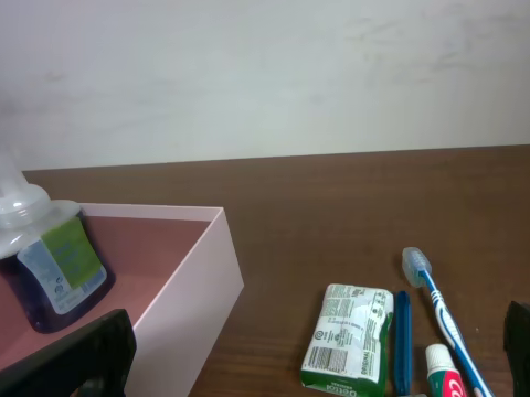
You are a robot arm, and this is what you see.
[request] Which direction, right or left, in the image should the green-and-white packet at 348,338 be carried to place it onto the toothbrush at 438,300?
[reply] right
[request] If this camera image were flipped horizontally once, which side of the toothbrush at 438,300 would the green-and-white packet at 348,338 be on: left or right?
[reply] right
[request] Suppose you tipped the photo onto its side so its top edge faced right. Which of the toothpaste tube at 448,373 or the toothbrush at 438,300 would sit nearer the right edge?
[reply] the toothbrush
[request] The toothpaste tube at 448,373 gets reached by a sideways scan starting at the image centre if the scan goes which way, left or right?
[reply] right
